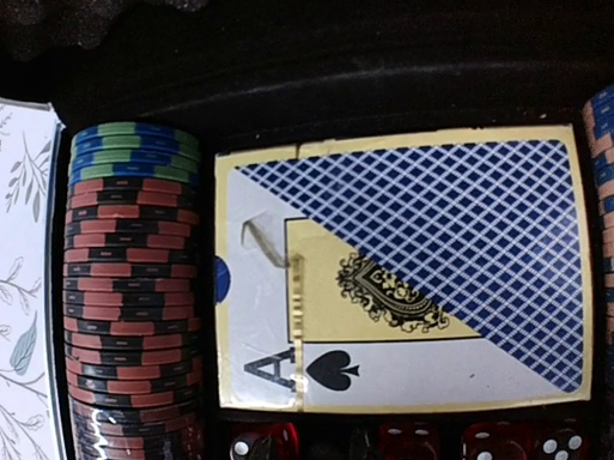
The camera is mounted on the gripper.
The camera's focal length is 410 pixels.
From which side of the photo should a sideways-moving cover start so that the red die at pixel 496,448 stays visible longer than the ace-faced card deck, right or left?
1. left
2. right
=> 1
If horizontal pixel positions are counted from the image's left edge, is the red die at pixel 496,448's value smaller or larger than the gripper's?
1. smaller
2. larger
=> 2
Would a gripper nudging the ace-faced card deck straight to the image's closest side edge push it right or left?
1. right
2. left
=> 1
